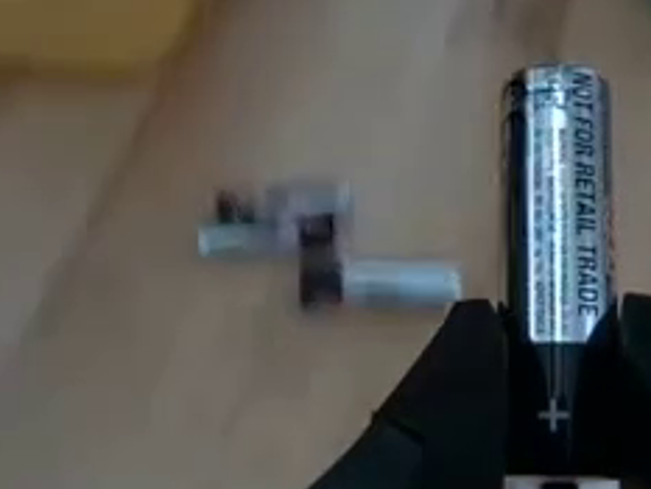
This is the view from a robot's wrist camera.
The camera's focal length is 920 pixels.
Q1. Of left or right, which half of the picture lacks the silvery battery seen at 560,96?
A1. left

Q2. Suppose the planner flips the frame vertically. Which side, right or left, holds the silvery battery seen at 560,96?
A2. right

